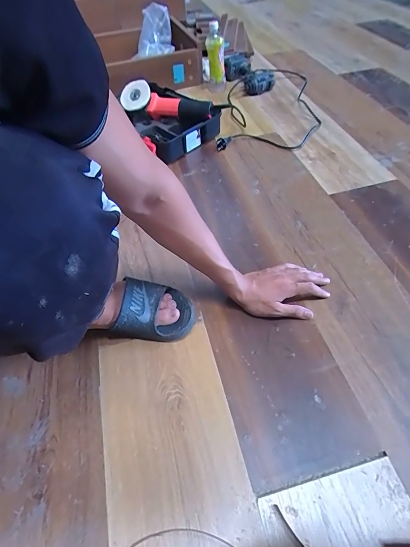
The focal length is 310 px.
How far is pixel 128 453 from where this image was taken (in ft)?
1.534

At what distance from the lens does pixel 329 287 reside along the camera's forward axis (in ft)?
2.059

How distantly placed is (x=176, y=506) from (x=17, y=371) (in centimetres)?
35.7

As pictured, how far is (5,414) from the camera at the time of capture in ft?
1.696

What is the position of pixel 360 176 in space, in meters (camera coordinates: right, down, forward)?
(0.417, -0.260, 0.837)

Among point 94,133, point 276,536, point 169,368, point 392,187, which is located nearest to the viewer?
point 94,133

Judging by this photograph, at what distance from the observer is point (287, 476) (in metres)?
0.439

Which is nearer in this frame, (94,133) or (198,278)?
(94,133)

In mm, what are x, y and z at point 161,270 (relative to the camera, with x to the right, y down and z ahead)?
(-97, -6, 685)

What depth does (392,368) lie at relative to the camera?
530 millimetres

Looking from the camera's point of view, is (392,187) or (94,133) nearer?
(94,133)

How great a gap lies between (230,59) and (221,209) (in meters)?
0.966

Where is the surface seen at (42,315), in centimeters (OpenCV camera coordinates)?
(-8.9, 2.3, 17.1)

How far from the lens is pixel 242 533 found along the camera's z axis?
15.90 inches

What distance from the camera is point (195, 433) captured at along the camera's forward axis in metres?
0.481

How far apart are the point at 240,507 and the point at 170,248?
38.1 centimetres

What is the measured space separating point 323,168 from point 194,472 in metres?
0.824

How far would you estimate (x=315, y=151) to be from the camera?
970 millimetres

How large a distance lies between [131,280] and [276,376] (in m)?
0.311

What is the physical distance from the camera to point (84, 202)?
18.8 cm

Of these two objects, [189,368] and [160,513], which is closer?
[160,513]

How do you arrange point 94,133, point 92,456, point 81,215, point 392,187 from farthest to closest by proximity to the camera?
point 392,187, point 92,456, point 94,133, point 81,215

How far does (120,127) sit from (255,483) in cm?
48.5
